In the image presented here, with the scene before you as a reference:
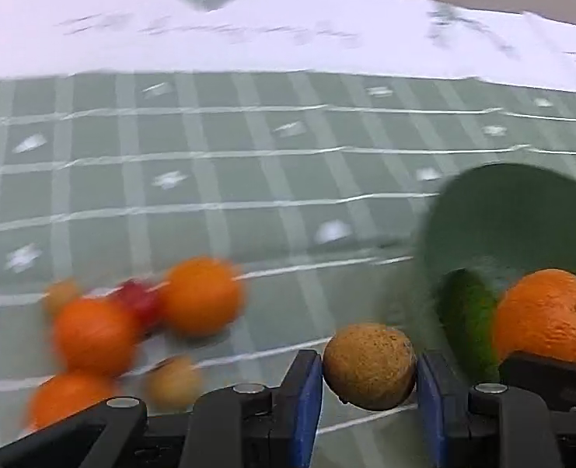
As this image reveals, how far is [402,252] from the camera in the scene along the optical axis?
1.220ft

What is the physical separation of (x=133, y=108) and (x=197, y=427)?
0.349m

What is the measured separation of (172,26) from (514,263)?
34.5cm

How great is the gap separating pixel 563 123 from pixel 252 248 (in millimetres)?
363

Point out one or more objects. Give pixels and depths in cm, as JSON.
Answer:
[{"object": "cucumber", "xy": [471, 323], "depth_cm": 30.3}, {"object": "red fruit", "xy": [138, 301], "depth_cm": 29.0}, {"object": "bowl", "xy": [529, 221], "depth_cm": 35.0}, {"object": "green checked cloth", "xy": [141, 190], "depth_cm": 35.5}, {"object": "small brown round fruit", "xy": [370, 367], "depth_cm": 14.3}]

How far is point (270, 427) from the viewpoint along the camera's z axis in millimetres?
104

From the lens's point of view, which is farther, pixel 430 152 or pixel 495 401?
pixel 430 152

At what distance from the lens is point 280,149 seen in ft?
1.334

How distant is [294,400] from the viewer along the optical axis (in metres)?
0.113

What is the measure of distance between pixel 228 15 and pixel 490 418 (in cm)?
47.7

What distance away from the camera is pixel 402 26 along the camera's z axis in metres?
0.560

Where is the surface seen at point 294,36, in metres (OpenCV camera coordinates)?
(0.002, -0.179, 0.505)

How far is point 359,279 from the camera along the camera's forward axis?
0.349 meters

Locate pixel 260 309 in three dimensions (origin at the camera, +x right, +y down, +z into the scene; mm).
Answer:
(-16, 42, 324)

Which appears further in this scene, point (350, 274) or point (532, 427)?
point (350, 274)

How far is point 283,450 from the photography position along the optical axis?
10.1cm

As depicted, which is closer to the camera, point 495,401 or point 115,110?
point 495,401

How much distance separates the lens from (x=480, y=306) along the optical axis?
310 mm
